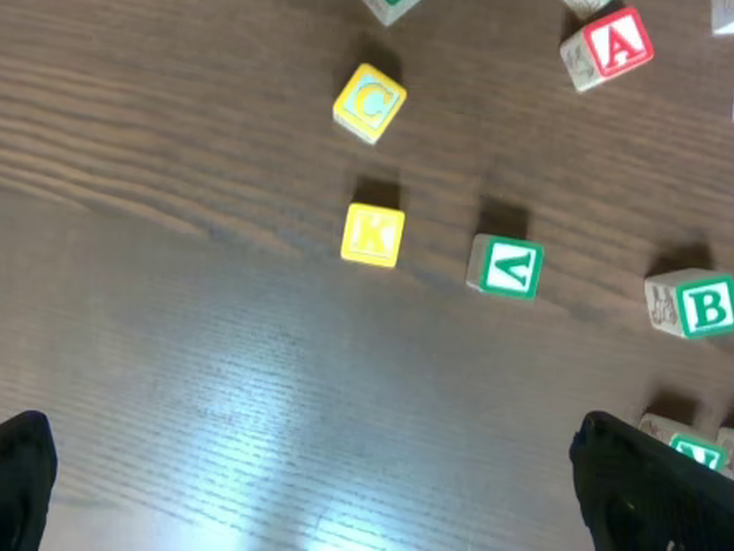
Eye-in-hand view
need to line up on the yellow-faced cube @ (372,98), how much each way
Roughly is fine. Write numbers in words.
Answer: right: three centimetres, up: two centimetres
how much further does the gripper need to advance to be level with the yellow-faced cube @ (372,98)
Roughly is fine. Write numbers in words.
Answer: twenty-two centimetres
